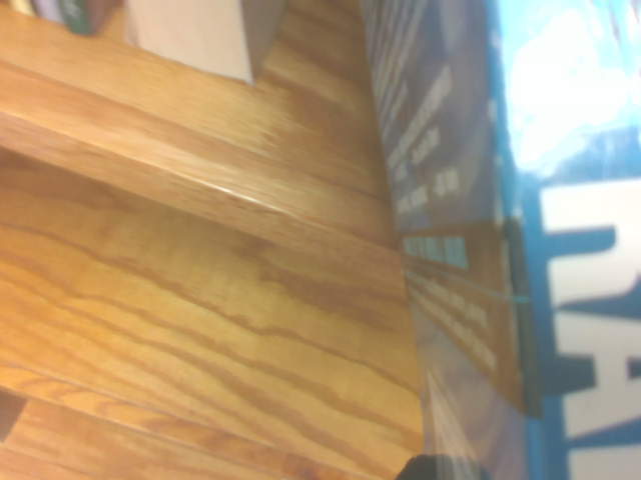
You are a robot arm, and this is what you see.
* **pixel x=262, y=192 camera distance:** 0.192 metres
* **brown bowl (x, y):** not found
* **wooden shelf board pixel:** x=200, y=300
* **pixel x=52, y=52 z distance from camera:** 0.200 metres
